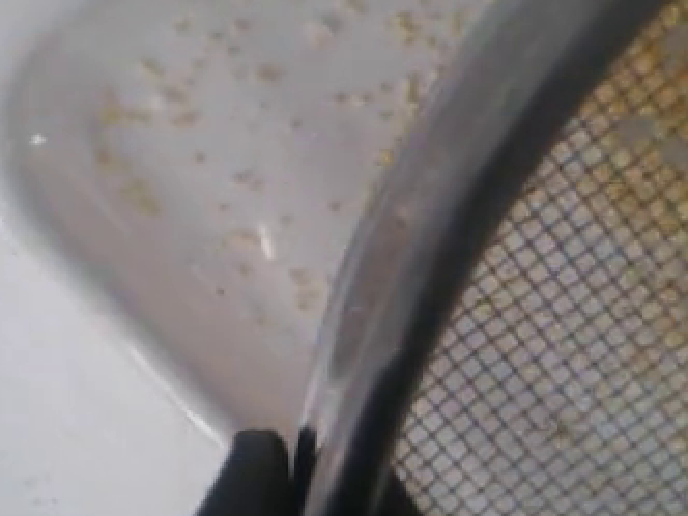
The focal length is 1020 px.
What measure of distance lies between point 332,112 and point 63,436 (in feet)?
0.271

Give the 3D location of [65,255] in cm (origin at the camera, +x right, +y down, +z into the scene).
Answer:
(-5.2, 0.0, 18.9)

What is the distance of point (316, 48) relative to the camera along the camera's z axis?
0.187 m

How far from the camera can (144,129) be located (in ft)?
0.610

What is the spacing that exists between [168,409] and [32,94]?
0.067 metres

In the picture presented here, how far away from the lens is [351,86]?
0.189 m

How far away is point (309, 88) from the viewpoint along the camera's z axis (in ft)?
0.618

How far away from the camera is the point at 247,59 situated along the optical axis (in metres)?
0.185

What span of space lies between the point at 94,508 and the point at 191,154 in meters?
0.075

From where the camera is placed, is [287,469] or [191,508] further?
[191,508]

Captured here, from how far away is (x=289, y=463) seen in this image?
0.347ft

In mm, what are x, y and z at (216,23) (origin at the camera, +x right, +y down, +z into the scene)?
(-23, -42, 183)

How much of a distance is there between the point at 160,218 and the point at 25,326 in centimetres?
3.3

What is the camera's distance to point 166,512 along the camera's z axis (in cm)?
20.7

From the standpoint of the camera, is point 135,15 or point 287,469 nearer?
point 287,469

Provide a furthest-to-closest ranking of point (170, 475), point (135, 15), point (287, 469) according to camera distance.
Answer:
point (170, 475) → point (135, 15) → point (287, 469)

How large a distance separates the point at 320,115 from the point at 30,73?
0.053 m

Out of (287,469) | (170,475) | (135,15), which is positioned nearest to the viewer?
(287,469)

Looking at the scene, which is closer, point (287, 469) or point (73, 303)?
point (287, 469)

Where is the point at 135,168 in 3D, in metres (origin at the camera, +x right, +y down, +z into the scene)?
(-0.039, -0.017, 0.188)

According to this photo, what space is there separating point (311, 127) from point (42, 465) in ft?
0.280

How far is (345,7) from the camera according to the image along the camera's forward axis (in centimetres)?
18.5

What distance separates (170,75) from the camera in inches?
7.25
